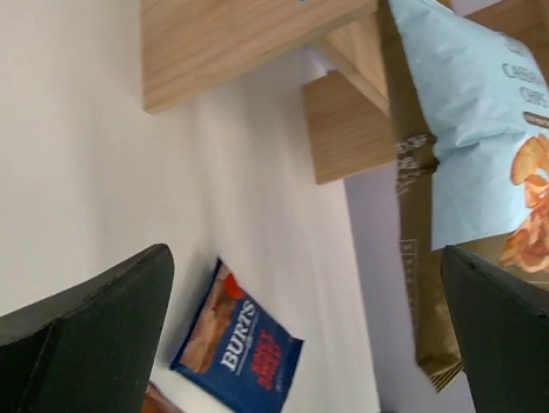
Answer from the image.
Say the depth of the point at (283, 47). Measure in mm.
415 millimetres.
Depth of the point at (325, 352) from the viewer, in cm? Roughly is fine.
69 centimetres.
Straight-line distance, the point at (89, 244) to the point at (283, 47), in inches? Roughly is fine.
10 inches.
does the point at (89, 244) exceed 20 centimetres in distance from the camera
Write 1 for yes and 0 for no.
1
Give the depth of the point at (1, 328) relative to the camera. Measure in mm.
87 millimetres.
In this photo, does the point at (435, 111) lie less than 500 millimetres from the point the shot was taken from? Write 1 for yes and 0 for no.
1
